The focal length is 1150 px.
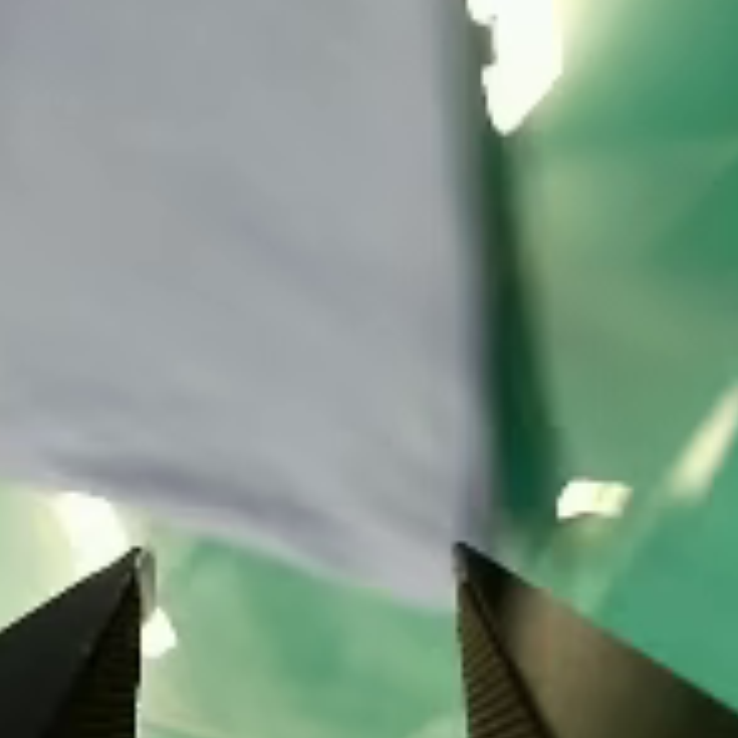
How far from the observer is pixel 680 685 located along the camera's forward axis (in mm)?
128

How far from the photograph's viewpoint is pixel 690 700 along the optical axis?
12.4 centimetres

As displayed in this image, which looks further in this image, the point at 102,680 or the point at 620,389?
the point at 620,389

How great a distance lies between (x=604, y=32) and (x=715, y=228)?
0.035 metres

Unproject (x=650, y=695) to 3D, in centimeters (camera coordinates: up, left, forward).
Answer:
(-3.4, -2.9, 12.4)

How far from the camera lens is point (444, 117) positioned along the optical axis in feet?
0.620

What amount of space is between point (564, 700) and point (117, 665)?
54 mm

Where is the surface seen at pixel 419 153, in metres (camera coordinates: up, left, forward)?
(0.036, -0.008, 0.195)

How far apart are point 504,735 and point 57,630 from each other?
0.061 m

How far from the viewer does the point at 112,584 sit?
0.146 m

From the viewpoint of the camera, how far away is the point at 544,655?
0.136 meters

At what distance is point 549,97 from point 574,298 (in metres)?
0.037

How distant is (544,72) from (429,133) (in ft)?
0.071

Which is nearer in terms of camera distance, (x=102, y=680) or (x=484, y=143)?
(x=102, y=680)

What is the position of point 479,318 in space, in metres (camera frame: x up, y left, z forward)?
(0.009, -0.020, 0.211)

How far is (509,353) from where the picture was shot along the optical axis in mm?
214

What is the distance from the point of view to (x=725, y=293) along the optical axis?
0.191m

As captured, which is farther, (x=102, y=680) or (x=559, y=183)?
(x=559, y=183)

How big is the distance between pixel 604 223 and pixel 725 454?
50 mm

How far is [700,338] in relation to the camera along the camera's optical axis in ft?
0.647

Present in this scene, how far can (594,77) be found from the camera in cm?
17.7
